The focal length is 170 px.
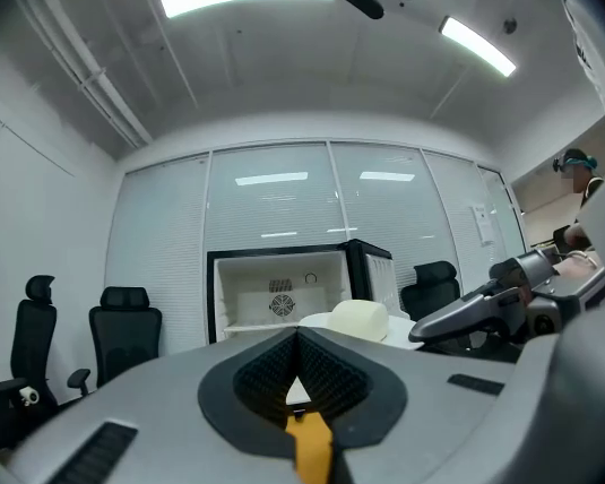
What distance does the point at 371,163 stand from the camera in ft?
4.681

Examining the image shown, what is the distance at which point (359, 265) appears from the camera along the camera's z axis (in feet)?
1.468

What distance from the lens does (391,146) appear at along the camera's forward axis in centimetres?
152.4

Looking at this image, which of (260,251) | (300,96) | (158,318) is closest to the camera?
(260,251)

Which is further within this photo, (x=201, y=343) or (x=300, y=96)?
(x=300, y=96)

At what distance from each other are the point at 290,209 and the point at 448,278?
1292mm

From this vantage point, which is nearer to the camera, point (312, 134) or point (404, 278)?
point (404, 278)

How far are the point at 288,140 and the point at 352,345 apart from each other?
5.434 feet

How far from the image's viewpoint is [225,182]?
1.263m

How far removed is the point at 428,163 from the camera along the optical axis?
151.1cm

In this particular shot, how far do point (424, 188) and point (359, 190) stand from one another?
0.721m

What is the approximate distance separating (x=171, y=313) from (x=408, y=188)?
217.7cm

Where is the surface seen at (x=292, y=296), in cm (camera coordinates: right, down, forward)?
(-3.8, 20.8, 62.4)

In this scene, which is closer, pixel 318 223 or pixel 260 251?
pixel 260 251

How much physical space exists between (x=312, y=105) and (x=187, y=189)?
61.39 inches

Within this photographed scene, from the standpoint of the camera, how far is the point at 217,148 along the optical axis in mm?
1340

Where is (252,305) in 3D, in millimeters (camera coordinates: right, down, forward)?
(-184, 238, 594)

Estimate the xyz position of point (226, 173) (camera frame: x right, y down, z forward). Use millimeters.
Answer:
(-624, -572, 1287)

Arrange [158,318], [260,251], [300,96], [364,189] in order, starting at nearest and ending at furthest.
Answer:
[260,251]
[158,318]
[364,189]
[300,96]

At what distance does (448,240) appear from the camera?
4.220 feet

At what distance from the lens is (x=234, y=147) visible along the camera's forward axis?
1.358m

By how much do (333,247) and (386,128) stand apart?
1.885 m

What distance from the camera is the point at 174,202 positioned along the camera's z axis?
3.881ft
